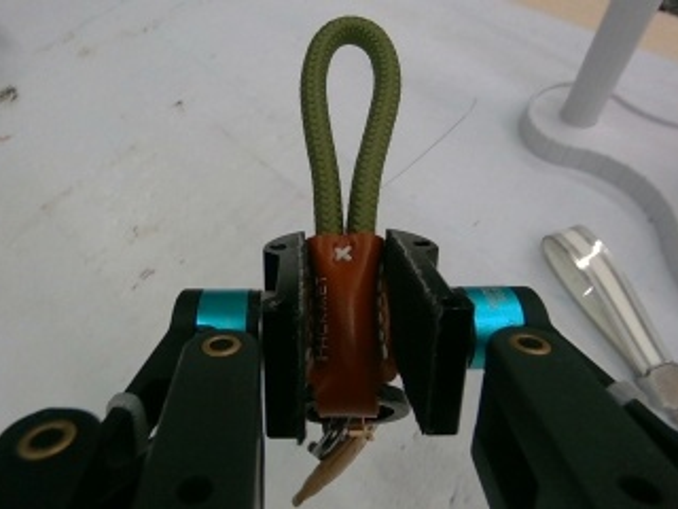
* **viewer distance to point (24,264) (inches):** 10
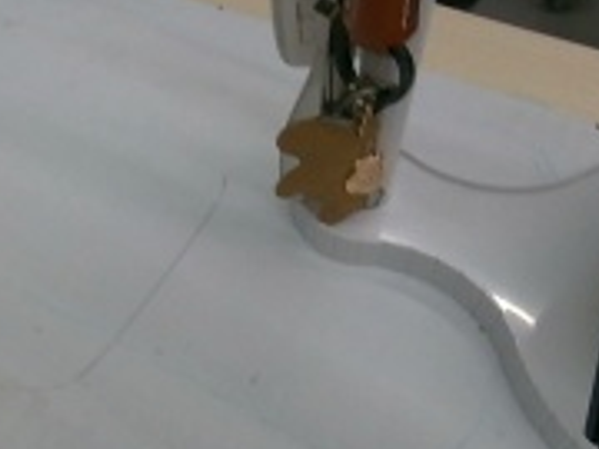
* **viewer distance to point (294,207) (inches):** 12
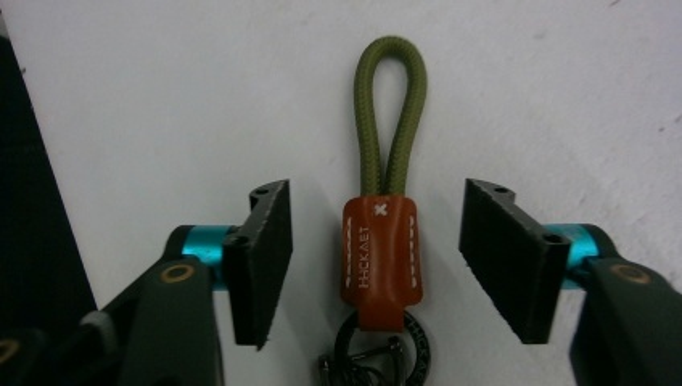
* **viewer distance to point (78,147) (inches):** 6
